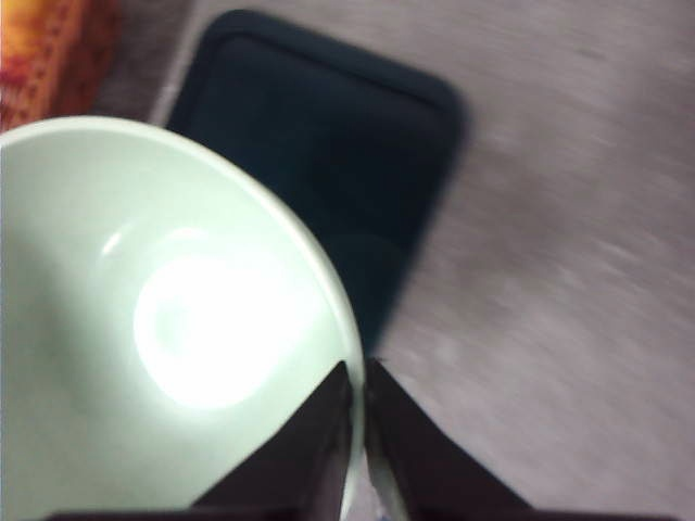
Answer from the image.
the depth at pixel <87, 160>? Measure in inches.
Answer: It's roughly 5.2 in from the lens.
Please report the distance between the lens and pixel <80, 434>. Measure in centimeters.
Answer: Around 16.0 cm.
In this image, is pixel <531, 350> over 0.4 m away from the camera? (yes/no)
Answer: No
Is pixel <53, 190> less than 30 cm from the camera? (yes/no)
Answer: Yes
